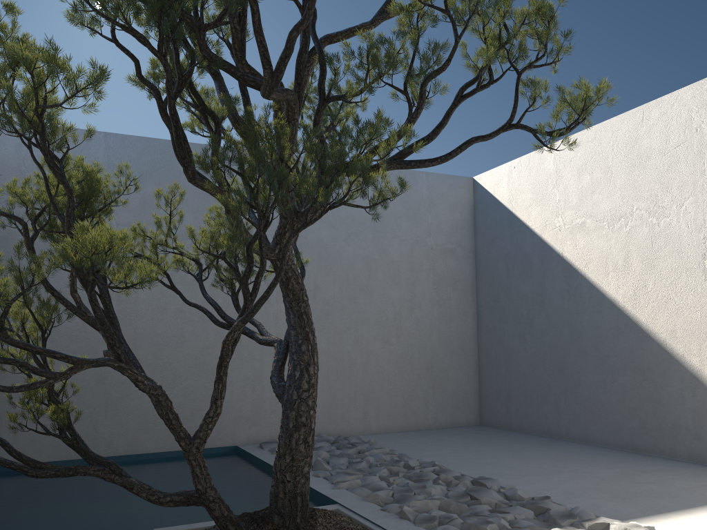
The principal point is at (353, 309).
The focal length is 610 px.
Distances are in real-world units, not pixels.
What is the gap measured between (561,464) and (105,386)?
3683mm

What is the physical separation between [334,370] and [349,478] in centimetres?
209

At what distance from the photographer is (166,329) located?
535 centimetres

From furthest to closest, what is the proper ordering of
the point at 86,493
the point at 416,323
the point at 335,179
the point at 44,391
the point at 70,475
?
1. the point at 416,323
2. the point at 86,493
3. the point at 44,391
4. the point at 70,475
5. the point at 335,179

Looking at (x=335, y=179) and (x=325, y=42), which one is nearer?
(x=335, y=179)

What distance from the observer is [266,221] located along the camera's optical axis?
2.24m

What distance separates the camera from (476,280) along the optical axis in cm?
678

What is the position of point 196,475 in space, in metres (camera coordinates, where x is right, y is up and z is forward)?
(-0.64, -0.68, 2.49)

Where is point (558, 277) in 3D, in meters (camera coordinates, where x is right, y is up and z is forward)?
(1.90, 0.29, 5.64)

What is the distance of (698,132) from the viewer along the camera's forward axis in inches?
174

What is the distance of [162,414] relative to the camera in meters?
2.48

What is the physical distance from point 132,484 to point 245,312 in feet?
2.92

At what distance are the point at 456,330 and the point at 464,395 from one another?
2.32 feet

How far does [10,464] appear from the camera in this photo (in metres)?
2.27

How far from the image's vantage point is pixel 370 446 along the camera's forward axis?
5245 mm

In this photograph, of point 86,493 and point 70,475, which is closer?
point 70,475

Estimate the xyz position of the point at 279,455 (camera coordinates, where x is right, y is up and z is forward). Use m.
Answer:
(-0.32, -0.63, 2.63)

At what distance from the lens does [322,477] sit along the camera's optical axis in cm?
413

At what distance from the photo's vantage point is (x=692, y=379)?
443cm

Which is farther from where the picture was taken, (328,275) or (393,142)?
(328,275)

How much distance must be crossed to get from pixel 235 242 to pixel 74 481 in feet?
9.43

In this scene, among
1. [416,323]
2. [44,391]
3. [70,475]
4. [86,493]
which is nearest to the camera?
[70,475]

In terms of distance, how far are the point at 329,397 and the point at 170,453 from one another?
1.55m
